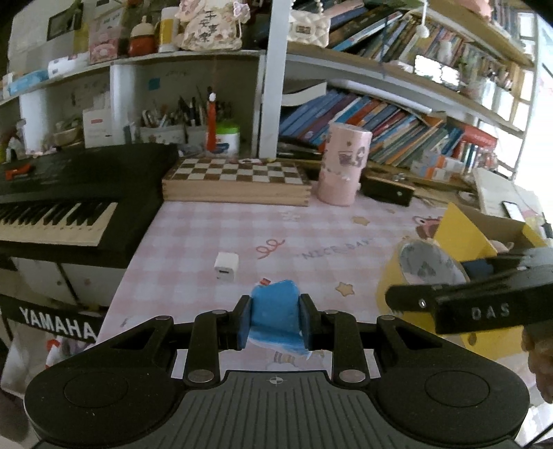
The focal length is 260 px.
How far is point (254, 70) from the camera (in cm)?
67.9
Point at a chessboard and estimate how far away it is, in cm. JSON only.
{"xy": [194, 180], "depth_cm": 45.4}
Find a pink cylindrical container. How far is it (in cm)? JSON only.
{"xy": [348, 142], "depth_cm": 45.2}
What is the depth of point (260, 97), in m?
0.551
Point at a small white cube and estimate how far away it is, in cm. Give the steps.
Pixel: (227, 261)
Opposite edges: (224, 281), (227, 252)
Span in the image = √((227 - 224)² + (281 - 252)²) = 29 px
True span ≈ 3.6 cm
Depth = focal length × true span / span in the image = 260 × 3.6 / 29 = 32.3 cm
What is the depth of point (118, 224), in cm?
36.2
